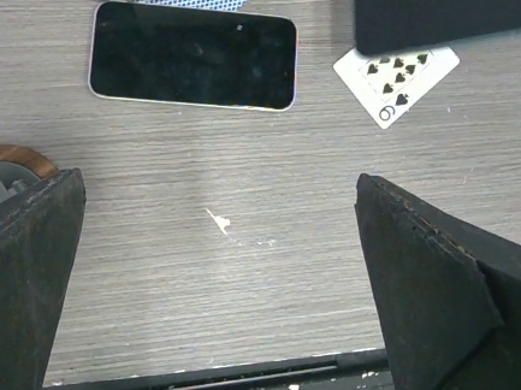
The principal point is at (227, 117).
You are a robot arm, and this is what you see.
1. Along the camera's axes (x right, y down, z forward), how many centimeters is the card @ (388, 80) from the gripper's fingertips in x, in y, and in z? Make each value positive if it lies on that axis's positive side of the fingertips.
[12.7, -4.8, 25.0]
